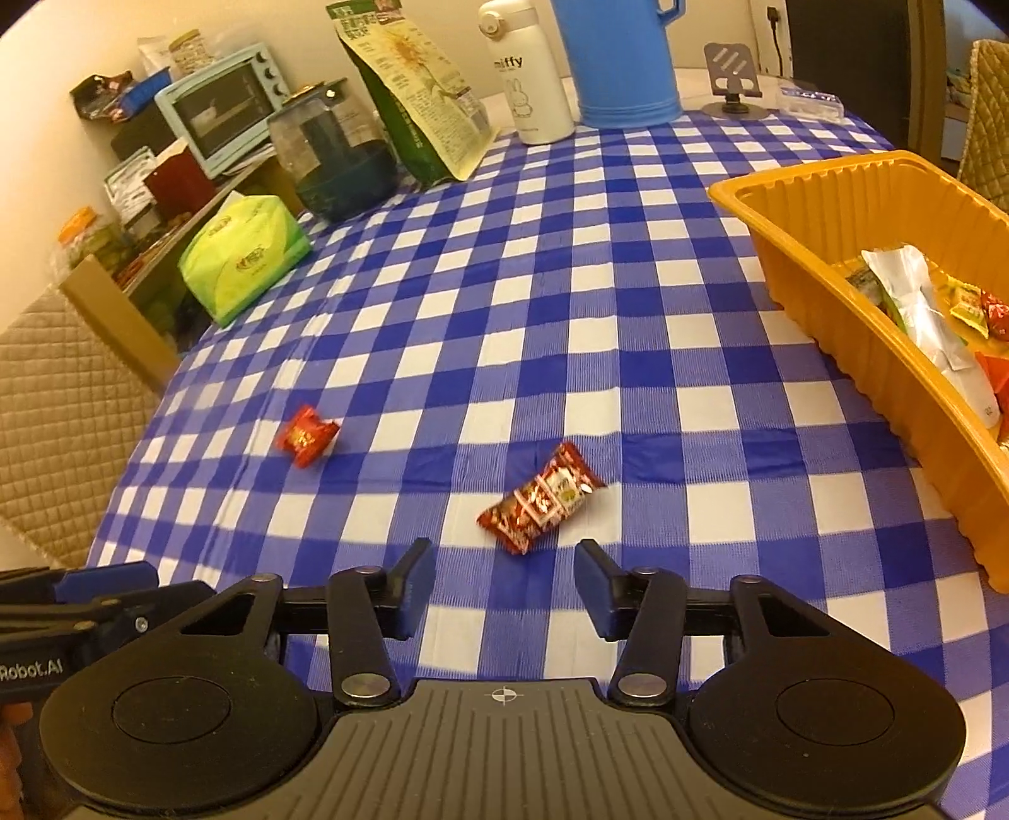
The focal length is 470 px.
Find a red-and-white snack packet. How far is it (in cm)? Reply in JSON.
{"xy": [542, 497], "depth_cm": 19.3}
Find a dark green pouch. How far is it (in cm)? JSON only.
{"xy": [415, 94], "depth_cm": 41.0}
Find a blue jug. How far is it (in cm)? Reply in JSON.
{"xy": [622, 60], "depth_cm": 39.1}
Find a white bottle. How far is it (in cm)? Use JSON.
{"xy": [523, 76], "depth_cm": 40.2}
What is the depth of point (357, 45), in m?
0.346
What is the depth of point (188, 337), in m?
0.957
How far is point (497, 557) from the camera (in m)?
0.199
